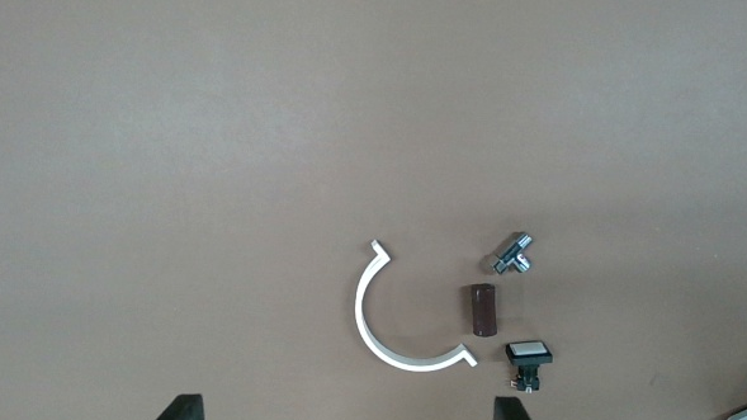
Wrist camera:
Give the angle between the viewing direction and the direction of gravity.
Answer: 6°
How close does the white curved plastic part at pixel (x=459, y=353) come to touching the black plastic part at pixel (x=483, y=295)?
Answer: 2.0 cm
